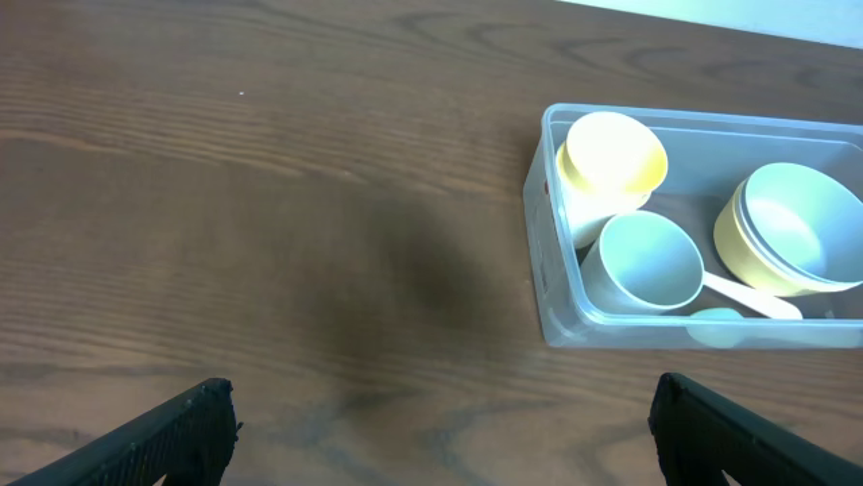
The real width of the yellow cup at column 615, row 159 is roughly 7.7 centimetres.
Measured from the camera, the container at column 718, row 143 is 39.2 centimetres away.
